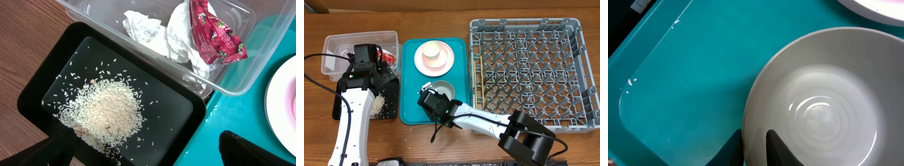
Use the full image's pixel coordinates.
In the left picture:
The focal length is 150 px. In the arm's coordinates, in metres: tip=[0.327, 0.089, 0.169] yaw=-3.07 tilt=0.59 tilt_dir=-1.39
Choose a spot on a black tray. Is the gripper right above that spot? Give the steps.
Black tray: at (171, 106)
Spot straight below the gripper: (155, 114)
Error right in the image ~ 0.029 m
Error up in the image ~ 0.015 m
Image right, in the arm's axes = (cos(yaw), sin(yaw)) = (cos(-3.07), sin(-3.07)) = (-0.997, -0.072)
Image up, in the arm's axes = (-sin(yaw), cos(yaw)) = (0.072, -0.997)
Move = error right * image right + error up * image up = 0.029 * (-0.997, -0.072) + 0.015 * (0.072, -0.997) = (-0.028, -0.017) m
New position = tip + move = (0.327, 0.089) + (-0.028, -0.017) = (0.299, 0.072) m
Length of the move = sqrt((-0.028)**2 + (-0.017)**2) = 0.033 m
Lined up (within 0.02 m)? 0.033 >= 0.02, so no
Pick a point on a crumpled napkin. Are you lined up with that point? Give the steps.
Crumpled napkin: at (152, 37)
Spot straight below the gripper: (155, 114)
Error right in the image ~ -0.002 m
Error up in the image ~ 0.120 m
Image right, in the arm's axes = (cos(yaw), sin(yaw)) = (cos(-3.07), sin(-3.07)) = (-0.997, -0.072)
Image up, in the arm's axes = (-sin(yaw), cos(yaw)) = (0.072, -0.997)
Move = error right * image right + error up * image up = -0.002 * (-0.997, -0.072) + 0.120 * (0.072, -0.997) = (0.011, -0.119) m
New position = tip + move = (0.327, 0.089) + (0.011, -0.119) = (0.338, -0.030) m
Length of the move = sqrt(0.011**2 + (-0.119)**2) = 0.120 m
Lined up (within 0.02 m)? 0.120 >= 0.02, so no
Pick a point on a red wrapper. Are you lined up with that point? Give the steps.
Red wrapper: at (212, 34)
Spot straight below the gripper: (155, 114)
Error right in the image ~ 0.083 m
Error up in the image ~ 0.116 m
Image right, in the arm's axes = (cos(yaw), sin(yaw)) = (cos(-3.07), sin(-3.07)) = (-0.997, -0.072)
Image up, in the arm's axes = (-sin(yaw), cos(yaw)) = (0.072, -0.997)
Move = error right * image right + error up * image up = 0.083 * (-0.997, -0.072) + 0.116 * (0.072, -0.997) = (-0.074, -0.122) m
New position = tip + move = (0.327, 0.089) + (-0.074, -0.122) = (0.253, -0.033) m
Length of the move = sqrt((-0.074)**2 + (-0.122)**2) = 0.143 m
Lined up (within 0.02 m)? 0.143 >= 0.02, so no
